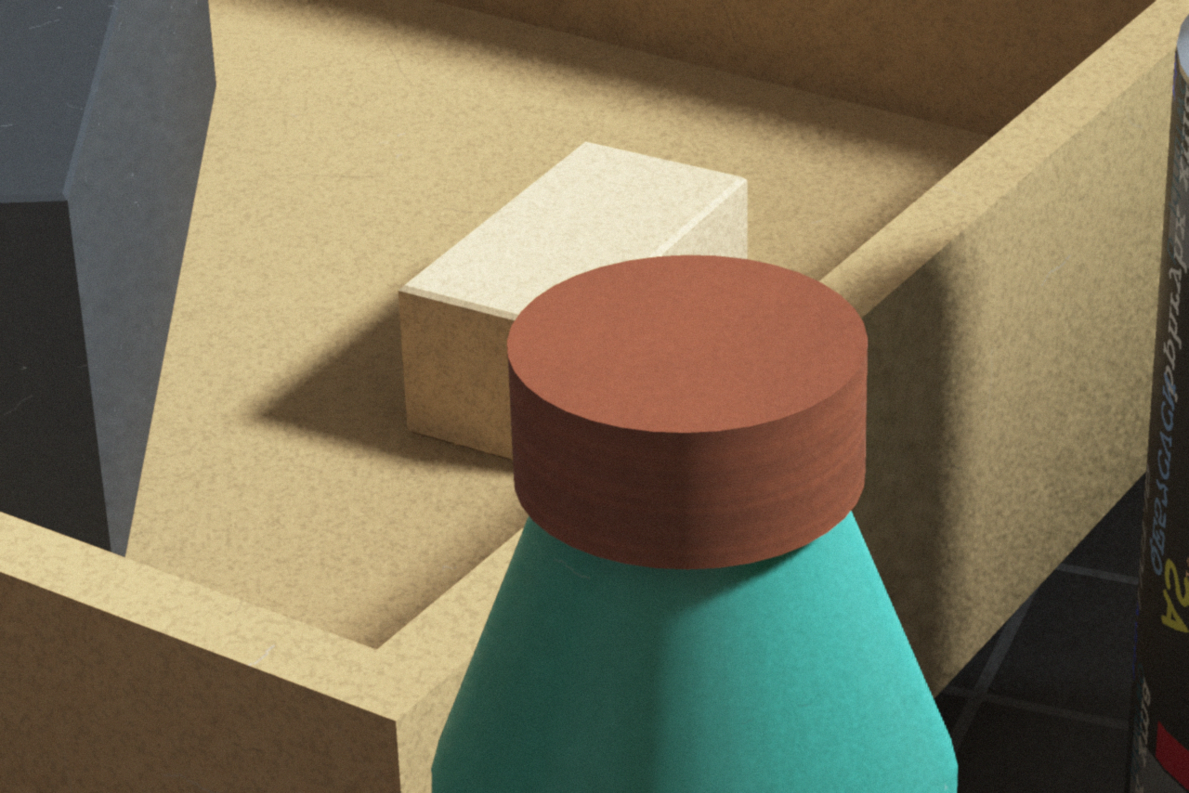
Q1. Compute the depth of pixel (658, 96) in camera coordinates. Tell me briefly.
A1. From the lens, pixel (658, 96) is about 64 centimetres away.

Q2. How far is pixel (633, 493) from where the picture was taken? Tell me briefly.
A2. From the lens, pixel (633, 493) is about 26 centimetres away.

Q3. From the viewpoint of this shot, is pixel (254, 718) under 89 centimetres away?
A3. yep

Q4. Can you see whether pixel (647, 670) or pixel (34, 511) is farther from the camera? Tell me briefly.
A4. As for pixel (647, 670) and pixel (34, 511), the farther away is pixel (34, 511).

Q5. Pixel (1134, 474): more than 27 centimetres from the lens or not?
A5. yep

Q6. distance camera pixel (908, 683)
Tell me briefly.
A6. Looking through the camera, pixel (908, 683) is about 28 centimetres away.

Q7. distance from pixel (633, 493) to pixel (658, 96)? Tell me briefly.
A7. The direct distance between pixel (633, 493) and pixel (658, 96) works out to 39 centimetres.

